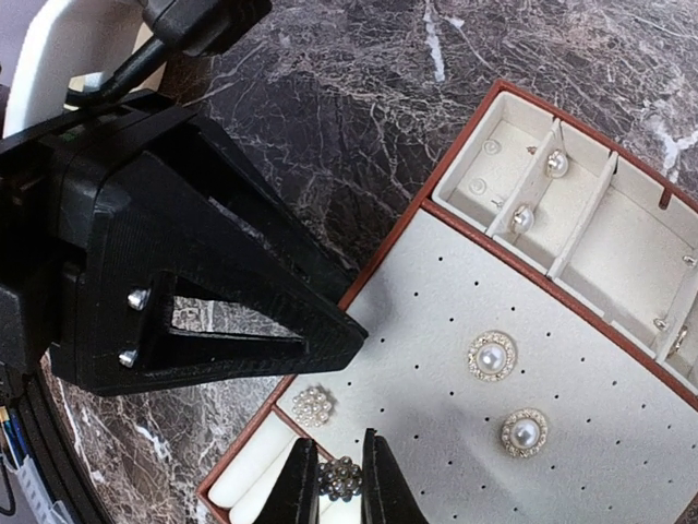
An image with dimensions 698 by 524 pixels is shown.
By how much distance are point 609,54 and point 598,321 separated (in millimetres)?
134

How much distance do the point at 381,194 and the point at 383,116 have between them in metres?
0.039

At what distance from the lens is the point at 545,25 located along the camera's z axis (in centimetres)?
14.3

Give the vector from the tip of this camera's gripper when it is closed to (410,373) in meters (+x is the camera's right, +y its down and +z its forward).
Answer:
(0.023, -0.016, 0.022)

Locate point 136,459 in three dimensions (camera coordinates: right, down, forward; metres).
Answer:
(-0.117, 0.113, 0.174)

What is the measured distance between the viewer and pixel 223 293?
0.080m

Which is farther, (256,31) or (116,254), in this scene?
(256,31)

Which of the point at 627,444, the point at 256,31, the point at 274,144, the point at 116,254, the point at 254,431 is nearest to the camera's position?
the point at 116,254

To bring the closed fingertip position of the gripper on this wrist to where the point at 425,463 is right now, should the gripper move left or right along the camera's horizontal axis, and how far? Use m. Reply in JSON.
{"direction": "right", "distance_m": 0.028}

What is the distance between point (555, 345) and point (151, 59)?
138 millimetres

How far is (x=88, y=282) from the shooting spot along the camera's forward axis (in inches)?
2.60

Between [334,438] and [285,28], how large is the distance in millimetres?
220

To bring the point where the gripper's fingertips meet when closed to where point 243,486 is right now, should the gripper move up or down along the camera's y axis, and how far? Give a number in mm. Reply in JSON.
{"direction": "down", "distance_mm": 38}

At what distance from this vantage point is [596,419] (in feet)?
0.300

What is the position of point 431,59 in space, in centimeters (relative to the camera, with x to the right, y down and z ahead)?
(4.5, -9.9, 16.0)

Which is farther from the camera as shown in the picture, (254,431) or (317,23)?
(317,23)

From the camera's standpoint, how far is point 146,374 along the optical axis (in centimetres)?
8.7

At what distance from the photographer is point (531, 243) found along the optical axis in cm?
12.4

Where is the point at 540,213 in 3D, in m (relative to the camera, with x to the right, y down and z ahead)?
(0.076, -0.019, 0.127)

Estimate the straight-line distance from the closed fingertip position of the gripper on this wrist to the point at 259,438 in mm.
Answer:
50

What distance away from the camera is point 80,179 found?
0.058 meters

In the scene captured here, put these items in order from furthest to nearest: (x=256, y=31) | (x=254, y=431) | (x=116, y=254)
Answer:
(x=256, y=31)
(x=254, y=431)
(x=116, y=254)

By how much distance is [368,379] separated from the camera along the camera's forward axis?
0.393ft

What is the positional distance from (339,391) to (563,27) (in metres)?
0.198

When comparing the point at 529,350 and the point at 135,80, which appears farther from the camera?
the point at 529,350

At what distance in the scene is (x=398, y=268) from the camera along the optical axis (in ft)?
0.407

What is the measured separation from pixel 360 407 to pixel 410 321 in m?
0.033
